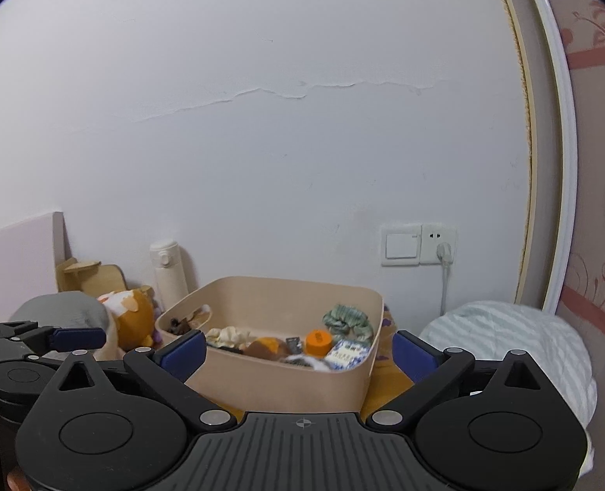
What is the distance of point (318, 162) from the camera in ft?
1.829

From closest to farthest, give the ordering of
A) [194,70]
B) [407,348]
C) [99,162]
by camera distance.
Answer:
[407,348] → [194,70] → [99,162]

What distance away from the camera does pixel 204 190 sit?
576 mm

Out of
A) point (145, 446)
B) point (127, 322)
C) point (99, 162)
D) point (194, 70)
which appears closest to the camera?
point (145, 446)

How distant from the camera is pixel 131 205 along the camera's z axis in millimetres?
585

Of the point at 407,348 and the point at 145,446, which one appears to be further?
the point at 407,348

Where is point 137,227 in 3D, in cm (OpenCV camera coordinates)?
(-38.0, -4.7, 60.0)

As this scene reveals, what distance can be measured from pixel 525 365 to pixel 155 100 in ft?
2.268

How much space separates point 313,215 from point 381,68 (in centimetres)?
34.2

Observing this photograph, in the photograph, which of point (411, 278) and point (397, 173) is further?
point (411, 278)

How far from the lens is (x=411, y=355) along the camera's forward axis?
0.109 meters

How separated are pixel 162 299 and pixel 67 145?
0.488 meters

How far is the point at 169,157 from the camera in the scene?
1.821 feet

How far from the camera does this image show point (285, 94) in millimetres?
518

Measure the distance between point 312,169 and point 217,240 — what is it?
24.8cm

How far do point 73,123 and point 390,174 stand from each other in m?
0.777

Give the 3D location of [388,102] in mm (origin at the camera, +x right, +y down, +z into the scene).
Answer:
(169, -288, 517)

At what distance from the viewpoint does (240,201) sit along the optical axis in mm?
582

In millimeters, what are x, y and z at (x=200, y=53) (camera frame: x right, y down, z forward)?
(-212, -406, 488)

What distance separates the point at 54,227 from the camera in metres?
0.554

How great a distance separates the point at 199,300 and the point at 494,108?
0.734 meters

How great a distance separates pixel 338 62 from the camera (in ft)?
1.625

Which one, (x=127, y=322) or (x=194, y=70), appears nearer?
(x=127, y=322)
